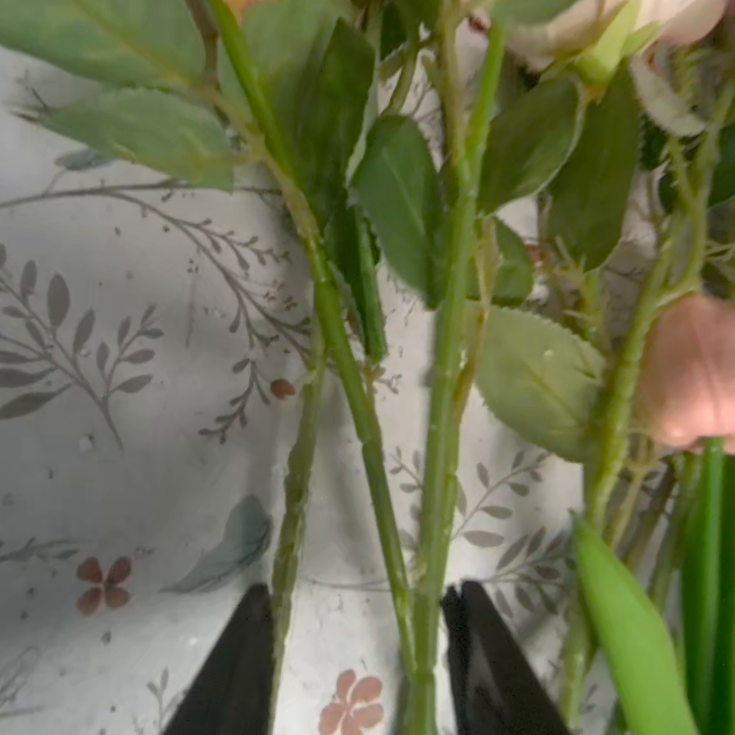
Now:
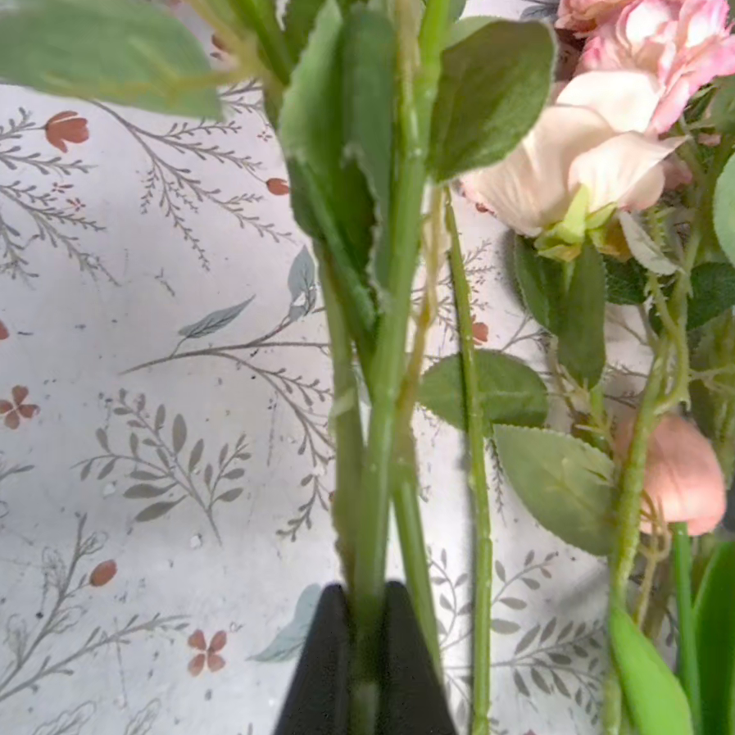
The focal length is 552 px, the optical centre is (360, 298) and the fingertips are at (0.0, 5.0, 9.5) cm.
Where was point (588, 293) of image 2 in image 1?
[608, 149]
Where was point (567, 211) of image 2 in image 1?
[600, 34]
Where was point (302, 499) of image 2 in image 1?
[235, 389]
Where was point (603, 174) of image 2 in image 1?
out of view
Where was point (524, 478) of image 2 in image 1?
[494, 368]
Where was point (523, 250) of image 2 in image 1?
[522, 88]
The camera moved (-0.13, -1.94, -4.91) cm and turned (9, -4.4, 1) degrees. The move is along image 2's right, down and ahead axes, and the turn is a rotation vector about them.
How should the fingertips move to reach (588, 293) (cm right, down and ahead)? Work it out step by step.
Same point in image 1: (608, 149)
Lens distortion: small, but non-square pixels can throw off triangulation
Depth ~ 20.4 cm
Right of the camera = (x - centre x) * depth / focal length = (588 - 360) * 20.4 / 552 = 8.4 cm
Down from the camera = (y - centre y) * depth / focal length = (293 - 298) * 20.4 / 552 = -0.2 cm
Offset = (right, down, depth) - fingertips = (8.4, -0.2, 20.4) - (0.0, 5.0, 9.5) = (8.4, -5.2, 10.9) cm
Is that point where the fingertips would close? no
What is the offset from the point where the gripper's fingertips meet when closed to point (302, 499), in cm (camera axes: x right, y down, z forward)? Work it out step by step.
Same point in image 1: (235, 389)
Lens distortion: small
Without the rotation = (235, 389) rotated by (-9, 4.4, -1) degrees = (277, 481)
Parallax in x = 277 - 302 = -25 px
Pixels from centre = 277 - 360 = -83 px
Depth = (focal length * move right - pixels from centre * move ahead) / parallax = (552 * (-0.13) - (-83) * (-4.91)) / (-25) = (-71.76 - 407.53) / (-25) = -479.29 / (-25) = 19.2 cm
Right of the camera ~ -2.0 cm
Down from the camera ~ 6.5 cm
Offset = (right, down, depth) - fingertips = (-2.0, 6.5, 19.2) - (0.0, 5.0, 9.5) = (-2.0, 1.5, 9.7) cm
Is that point where the fingertips would close? no
